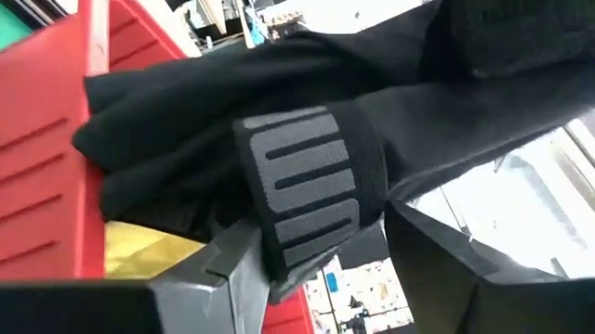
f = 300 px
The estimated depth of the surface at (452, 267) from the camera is 66 millimeters.
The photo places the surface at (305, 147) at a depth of 95 millimeters.
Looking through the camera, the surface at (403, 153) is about 111 millimeters away.
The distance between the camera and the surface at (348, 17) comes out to 4601 millimeters.
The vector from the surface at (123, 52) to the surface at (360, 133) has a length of 346 millimeters.
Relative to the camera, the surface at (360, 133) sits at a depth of 101 millimeters.
